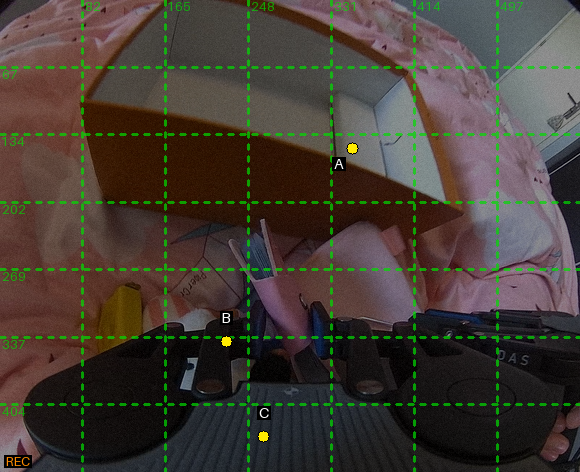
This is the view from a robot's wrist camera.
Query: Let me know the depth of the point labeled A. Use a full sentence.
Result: By my estimate, the point labeled A is 27.6 cm from the camera.
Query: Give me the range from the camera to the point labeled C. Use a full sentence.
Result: The range from the camera to the point labeled C is 4.4 cm.
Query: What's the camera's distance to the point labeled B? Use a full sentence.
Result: In this image, the depth of the point labeled B is roughly 8.1 cm.
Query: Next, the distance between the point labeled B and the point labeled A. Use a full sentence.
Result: The distance of the point labeled B from the point labeled A is about 24.9 cm.
